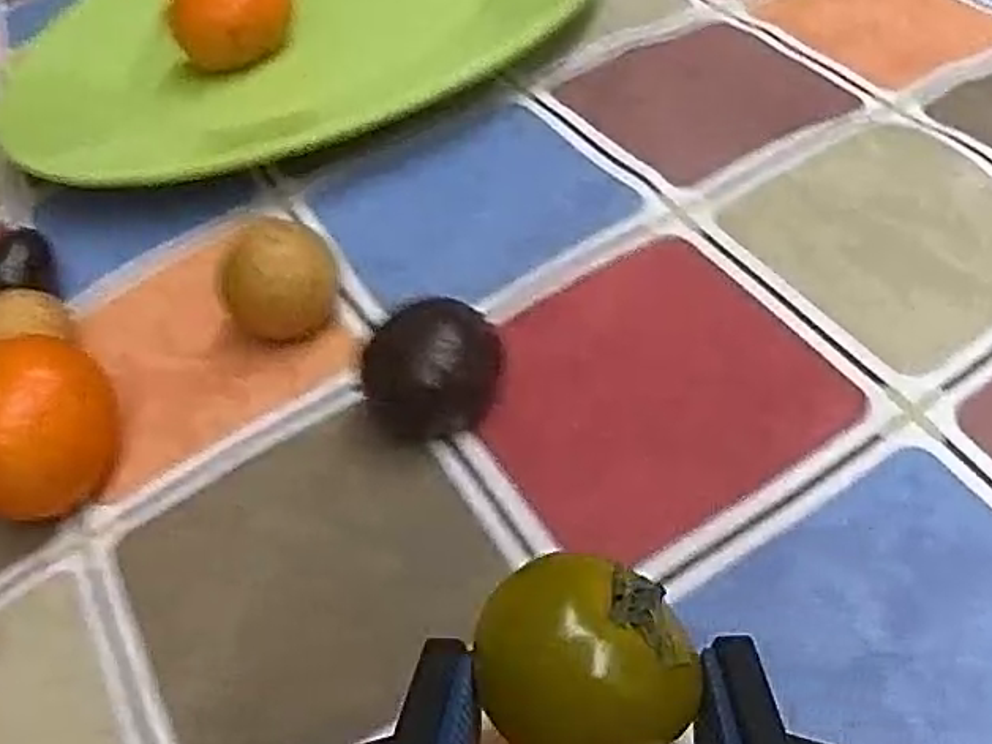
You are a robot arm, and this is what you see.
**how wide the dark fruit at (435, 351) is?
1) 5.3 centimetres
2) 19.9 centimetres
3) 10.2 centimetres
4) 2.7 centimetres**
4)

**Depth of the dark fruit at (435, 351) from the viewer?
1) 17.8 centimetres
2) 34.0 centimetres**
1)

